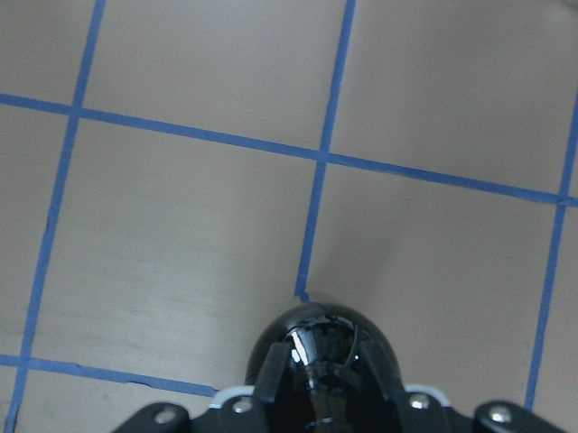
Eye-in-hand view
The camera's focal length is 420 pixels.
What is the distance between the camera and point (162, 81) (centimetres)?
40.3 cm
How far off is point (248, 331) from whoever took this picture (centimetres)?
39.7 cm
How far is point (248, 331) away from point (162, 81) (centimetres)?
25.4 cm
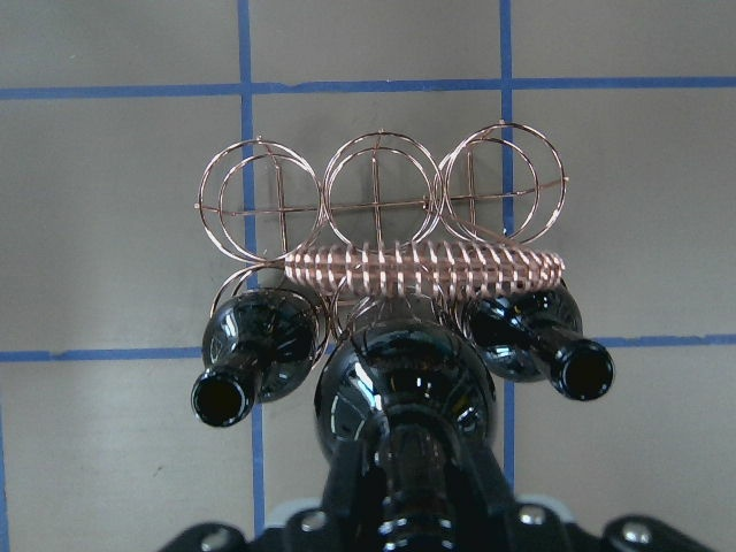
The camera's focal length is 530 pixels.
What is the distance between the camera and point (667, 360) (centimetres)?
50.6 cm
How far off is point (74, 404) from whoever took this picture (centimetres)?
49.7 cm
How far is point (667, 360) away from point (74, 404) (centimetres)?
56.3 cm
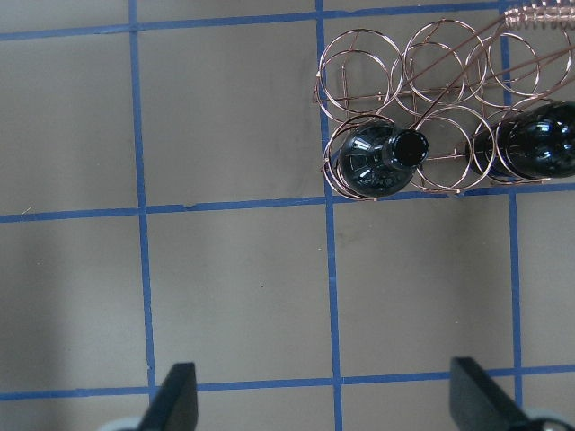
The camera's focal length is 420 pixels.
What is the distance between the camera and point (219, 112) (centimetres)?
54.2 cm
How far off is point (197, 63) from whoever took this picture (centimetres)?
54.0 cm
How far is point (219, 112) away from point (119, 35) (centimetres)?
16.5 cm
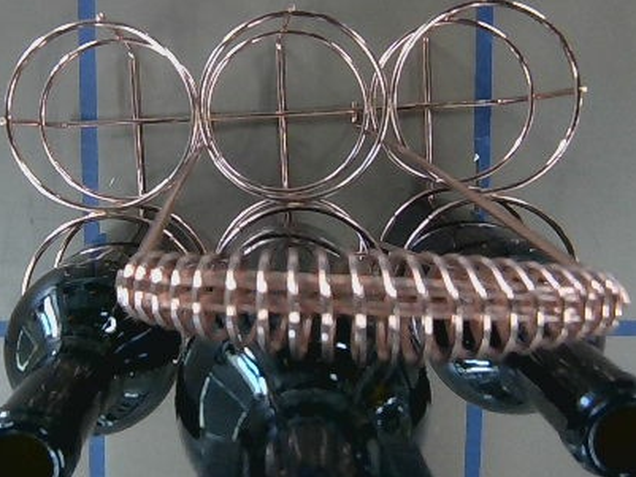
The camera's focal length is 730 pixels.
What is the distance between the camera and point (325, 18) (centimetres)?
42.0 cm
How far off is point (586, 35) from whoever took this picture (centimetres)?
44.9 cm
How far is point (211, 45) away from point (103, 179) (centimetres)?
10.5 cm
